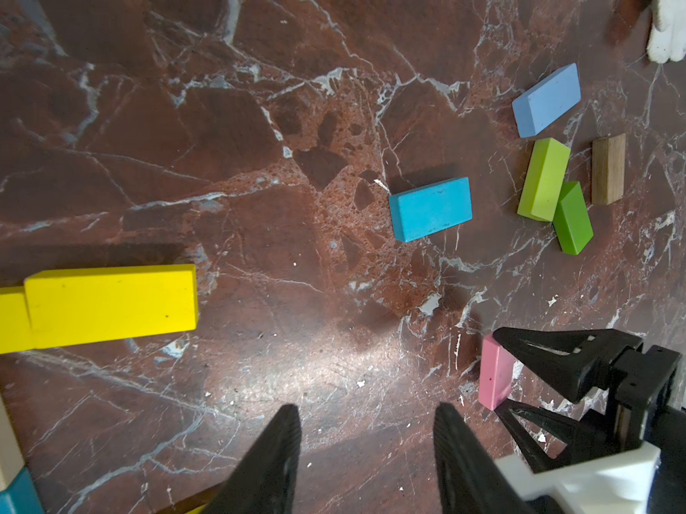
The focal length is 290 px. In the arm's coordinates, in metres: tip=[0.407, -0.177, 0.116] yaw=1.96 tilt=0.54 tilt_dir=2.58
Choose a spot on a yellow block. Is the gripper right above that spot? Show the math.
Yellow block: pixel (101, 304)
Spot straight below the gripper: (298, 314)
Gap right in the image: about -0.092 m
Gap up in the image: about 0.024 m
Image right, in the arm's axes = (cos(yaw), sin(yaw)) = (cos(1.96), sin(1.96)) = (-0.379, 0.925)
Image up, in the arm's axes = (-sin(yaw), cos(yaw)) = (-0.925, -0.379)
Move = gap right * image right + gap up * image up = -0.092 * (-0.379, 0.925) + 0.024 * (-0.925, -0.379) = (0.013, -0.094) m
Goal = tip + move = (0.407, -0.177) + (0.013, -0.094) = (0.420, -0.271) m
Distance to move = sqrt(0.013^2 + (-0.094)^2) = 0.095 m
Lined up (within 0.02 m)? 0.095 >= 0.02, so no
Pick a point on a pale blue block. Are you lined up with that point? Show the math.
Pale blue block: pixel (553, 97)
Spot straight below the gripper: (298, 314)
Gap right in the image: about 0.203 m
Gap up in the image: about 0.144 m
Image right, in the arm's axes = (cos(yaw), sin(yaw)) = (cos(1.96), sin(1.96)) = (-0.379, 0.925)
Image up, in the arm's axes = (-sin(yaw), cos(yaw)) = (-0.925, -0.379)
Move = gap right * image right + gap up * image up = 0.203 * (-0.379, 0.925) + 0.144 * (-0.925, -0.379) = (-0.210, 0.133) m
Goal = tip + move = (0.407, -0.177) + (-0.210, 0.133) = (0.197, -0.044) m
Distance to move = sqrt((-0.210)^2 + 0.133^2) = 0.249 m
Lined up (within 0.02 m)? 0.249 >= 0.02, so no
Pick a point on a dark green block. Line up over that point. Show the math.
Dark green block: pixel (573, 227)
Spot straight below the gripper: (298, 314)
Gap right in the image: about 0.254 m
Gap up in the image: about 0.044 m
Image right, in the arm's axes = (cos(yaw), sin(yaw)) = (cos(1.96), sin(1.96)) = (-0.379, 0.925)
Image up, in the arm's axes = (-sin(yaw), cos(yaw)) = (-0.925, -0.379)
Move = gap right * image right + gap up * image up = 0.254 * (-0.379, 0.925) + 0.044 * (-0.925, -0.379) = (-0.137, 0.218) m
Goal = tip + move = (0.407, -0.177) + (-0.137, 0.218) = (0.270, 0.041) m
Distance to move = sqrt((-0.137)^2 + 0.218^2) = 0.257 m
Lined up to begin with (within 0.02 m)? 0.257 >= 0.02, so no
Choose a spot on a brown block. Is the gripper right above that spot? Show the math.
Brown block: pixel (607, 147)
Spot straight below the gripper: (298, 314)
Gap right in the image: about 0.292 m
Gap up in the image: about 0.115 m
Image right, in the arm's axes = (cos(yaw), sin(yaw)) = (cos(1.96), sin(1.96)) = (-0.379, 0.925)
Image up, in the arm's axes = (-sin(yaw), cos(yaw)) = (-0.925, -0.379)
Move = gap right * image right + gap up * image up = 0.292 * (-0.379, 0.925) + 0.115 * (-0.925, -0.379) = (-0.217, 0.227) m
Goal = tip + move = (0.407, -0.177) + (-0.217, 0.227) = (0.190, 0.050) m
Distance to move = sqrt((-0.217)^2 + 0.227^2) = 0.314 m
Lined up (within 0.02 m)? 0.314 >= 0.02, so no
